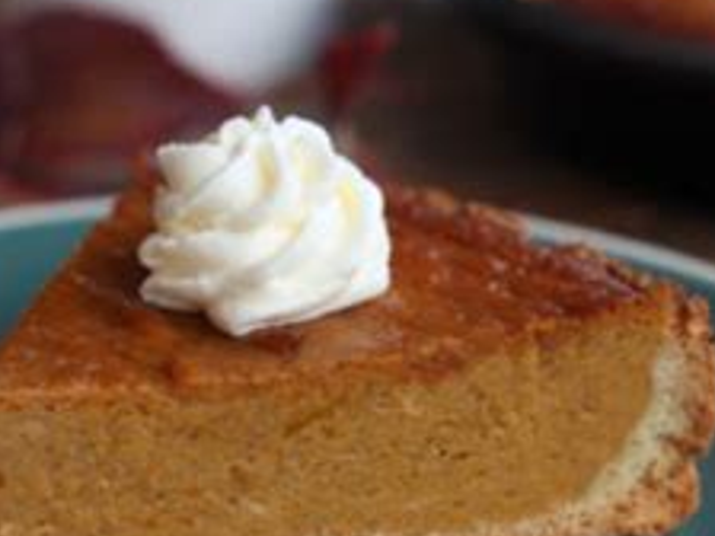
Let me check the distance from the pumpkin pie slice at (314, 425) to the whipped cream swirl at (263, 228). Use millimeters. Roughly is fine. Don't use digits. thirty-two millimetres
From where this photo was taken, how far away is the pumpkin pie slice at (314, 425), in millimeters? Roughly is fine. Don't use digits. four hundred eighty-four millimetres
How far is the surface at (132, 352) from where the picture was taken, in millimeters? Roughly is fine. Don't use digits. four hundred eighty-four millimetres
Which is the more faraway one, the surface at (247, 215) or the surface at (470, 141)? the surface at (470, 141)
